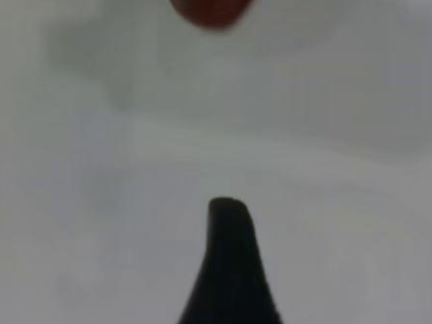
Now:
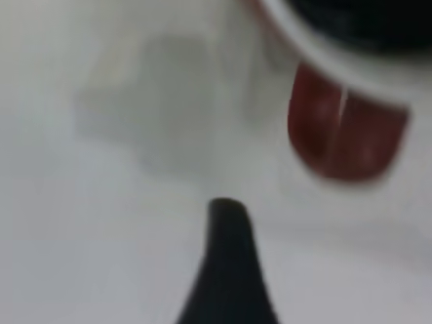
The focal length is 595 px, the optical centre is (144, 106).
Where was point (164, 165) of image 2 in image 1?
out of view
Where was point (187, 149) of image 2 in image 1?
out of view
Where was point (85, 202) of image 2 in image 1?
out of view
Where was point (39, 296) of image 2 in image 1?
out of view
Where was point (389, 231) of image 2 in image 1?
out of view
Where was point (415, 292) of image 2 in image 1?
out of view
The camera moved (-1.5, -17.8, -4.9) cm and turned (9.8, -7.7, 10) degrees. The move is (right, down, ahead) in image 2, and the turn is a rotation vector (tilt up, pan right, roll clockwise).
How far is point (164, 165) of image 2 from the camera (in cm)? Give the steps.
Same point in image 1: out of view, so can't triangulate
Depth by eye ≈ 25.3 cm
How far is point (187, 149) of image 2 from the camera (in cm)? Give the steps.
Same point in image 1: out of view, so can't triangulate
Depth by eye ≈ 24.9 cm
